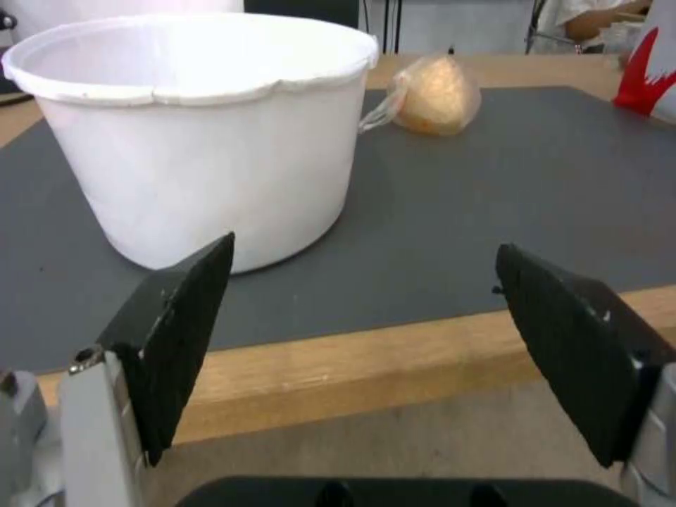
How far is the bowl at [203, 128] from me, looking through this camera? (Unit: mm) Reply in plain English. From where the picture was taken, the bowl at [203, 128] is about 154 mm away.
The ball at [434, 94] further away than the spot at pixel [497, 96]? no
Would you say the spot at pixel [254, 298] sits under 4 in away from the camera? no
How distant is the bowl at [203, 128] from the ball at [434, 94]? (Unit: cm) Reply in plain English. Between the ball at [434, 94] and the bowl at [203, 128], the distance is 28.8 cm.
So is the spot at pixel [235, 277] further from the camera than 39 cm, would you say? no
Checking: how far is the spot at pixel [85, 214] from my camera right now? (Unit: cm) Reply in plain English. The depth of the spot at pixel [85, 214] is 25.4 cm.
